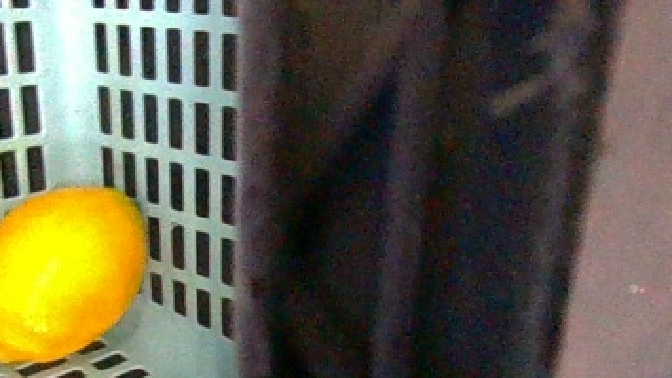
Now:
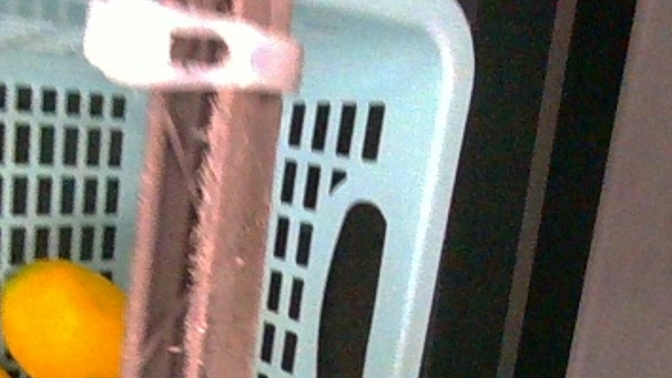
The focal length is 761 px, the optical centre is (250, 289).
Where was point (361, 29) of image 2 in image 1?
out of view
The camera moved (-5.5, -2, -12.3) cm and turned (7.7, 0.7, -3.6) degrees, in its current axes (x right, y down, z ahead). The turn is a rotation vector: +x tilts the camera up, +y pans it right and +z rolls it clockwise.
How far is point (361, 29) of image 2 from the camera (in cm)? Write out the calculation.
Match in image 1: out of view, so can't triangulate
Depth ≈ 29.4 cm
